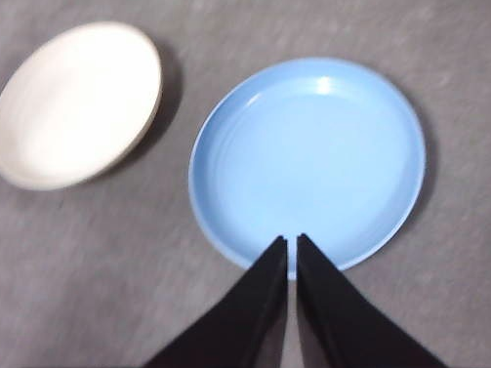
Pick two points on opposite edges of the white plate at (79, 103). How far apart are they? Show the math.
Actual span ≈ 19.7 cm
Edges: (5, 177), (145, 37)
Span in pixels = √((145 − 5)² + (177 − 37)²) = 198 px
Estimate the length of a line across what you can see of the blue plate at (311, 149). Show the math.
Actual span ≈ 19.9 cm
Edges: (189, 187), (424, 145)
Span in pixels = √((424 − 189)² + (187 − 145)²) = 239 px
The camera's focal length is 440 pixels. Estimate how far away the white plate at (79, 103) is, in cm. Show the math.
Depth = focal length × actual span / span in pixels = 440 × 19.7 / 198 = 43.8 cm
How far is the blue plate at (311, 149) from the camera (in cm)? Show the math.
Depth = focal length × actual span / span in pixels = 440 × 19.9 / 239 = 36.6 cm
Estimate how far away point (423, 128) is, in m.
0.38
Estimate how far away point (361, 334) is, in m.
0.07
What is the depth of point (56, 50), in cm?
50.3
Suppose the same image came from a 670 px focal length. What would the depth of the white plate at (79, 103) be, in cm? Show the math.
Depth = focal length × actual span / span in pixels = 670 × 19.7 / 198 = 66.7 cm
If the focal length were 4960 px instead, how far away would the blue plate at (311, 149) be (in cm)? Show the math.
Depth = focal length × actual span / span in pixels = 4960 × 19.9 / 239 = 413.0 cm
